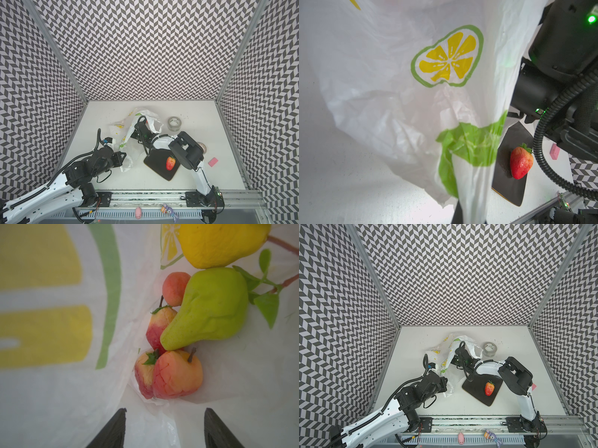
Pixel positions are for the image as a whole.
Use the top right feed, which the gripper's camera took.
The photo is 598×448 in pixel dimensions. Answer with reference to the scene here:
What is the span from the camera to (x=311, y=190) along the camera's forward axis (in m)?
0.168

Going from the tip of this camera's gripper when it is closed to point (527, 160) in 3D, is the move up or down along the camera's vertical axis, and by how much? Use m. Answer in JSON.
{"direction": "down", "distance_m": 0.059}

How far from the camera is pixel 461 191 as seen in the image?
0.253ft

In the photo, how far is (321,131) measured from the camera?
0.187 metres

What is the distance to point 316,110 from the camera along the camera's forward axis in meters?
0.190

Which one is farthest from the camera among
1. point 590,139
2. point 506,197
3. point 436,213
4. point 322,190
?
point 506,197

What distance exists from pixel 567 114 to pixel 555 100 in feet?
0.063

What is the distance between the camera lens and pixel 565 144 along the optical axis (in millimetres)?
132

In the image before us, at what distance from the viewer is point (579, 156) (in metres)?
0.132

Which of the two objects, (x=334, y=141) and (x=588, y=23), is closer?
(x=588, y=23)

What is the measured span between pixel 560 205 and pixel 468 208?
52.5 cm

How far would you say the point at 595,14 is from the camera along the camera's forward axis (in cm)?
8.4

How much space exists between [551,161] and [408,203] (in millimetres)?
511

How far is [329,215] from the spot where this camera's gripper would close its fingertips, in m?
0.189

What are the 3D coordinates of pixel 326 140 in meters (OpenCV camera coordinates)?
(-0.165, 0.037, 0.188)

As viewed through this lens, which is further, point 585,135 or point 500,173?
point 500,173

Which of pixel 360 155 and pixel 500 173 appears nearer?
pixel 360 155

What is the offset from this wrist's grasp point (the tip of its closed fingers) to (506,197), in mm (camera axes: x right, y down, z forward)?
(129, 134, 188)

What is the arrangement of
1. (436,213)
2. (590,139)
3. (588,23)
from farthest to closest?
(436,213)
(590,139)
(588,23)

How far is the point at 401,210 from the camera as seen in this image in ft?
0.663

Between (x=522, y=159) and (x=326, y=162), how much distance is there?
1.208ft

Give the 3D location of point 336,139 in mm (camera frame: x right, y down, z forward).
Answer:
(-157, 38, 192)

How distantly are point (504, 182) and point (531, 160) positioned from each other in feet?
0.295

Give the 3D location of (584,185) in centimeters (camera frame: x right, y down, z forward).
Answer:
(60.6, 30.5, 48.5)

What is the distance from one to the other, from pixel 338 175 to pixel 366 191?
0.137 ft

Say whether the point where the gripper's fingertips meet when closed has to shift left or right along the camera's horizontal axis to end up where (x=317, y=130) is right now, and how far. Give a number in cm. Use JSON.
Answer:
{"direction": "left", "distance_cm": 18.3}

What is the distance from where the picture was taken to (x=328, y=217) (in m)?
0.168
